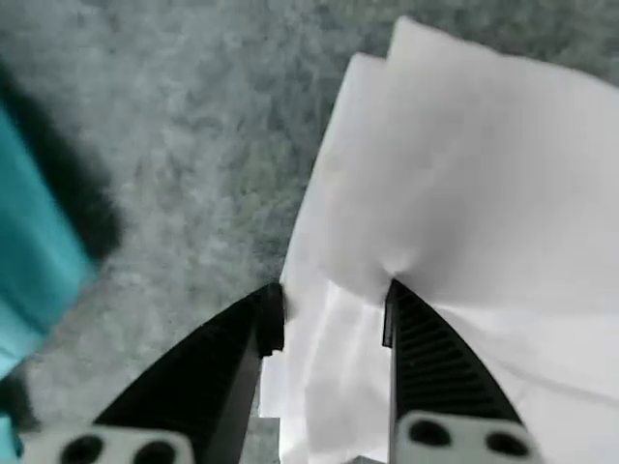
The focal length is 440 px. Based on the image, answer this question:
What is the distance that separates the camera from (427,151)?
99mm

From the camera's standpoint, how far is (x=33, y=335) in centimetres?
9.8

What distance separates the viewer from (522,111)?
0.095m

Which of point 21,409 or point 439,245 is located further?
point 21,409

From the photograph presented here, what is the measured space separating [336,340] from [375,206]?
1.71 inches

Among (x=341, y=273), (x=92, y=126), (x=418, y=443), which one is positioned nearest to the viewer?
(x=418, y=443)

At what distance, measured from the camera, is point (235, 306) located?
11.5 centimetres

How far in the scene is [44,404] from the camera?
0.151 m

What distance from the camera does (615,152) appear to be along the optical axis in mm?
100

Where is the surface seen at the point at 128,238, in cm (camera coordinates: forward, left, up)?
(11.1, 4.3, -0.3)

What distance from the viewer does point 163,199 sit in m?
0.105

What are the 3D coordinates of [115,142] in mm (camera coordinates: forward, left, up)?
(95, 39, 18)

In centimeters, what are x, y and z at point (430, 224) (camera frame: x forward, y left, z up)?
(10.8, -3.3, 0.1)

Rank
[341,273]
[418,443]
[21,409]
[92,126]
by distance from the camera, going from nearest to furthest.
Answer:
1. [418,443]
2. [92,126]
3. [341,273]
4. [21,409]

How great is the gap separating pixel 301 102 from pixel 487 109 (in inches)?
1.57

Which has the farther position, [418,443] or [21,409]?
[21,409]

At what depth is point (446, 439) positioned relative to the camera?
0.242ft

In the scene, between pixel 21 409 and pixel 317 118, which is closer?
pixel 317 118

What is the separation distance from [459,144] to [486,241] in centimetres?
2.7

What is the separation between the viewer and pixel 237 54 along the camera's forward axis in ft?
0.283

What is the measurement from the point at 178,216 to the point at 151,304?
3.3 cm

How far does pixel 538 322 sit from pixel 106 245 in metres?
0.119

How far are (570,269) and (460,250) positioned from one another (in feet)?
0.103
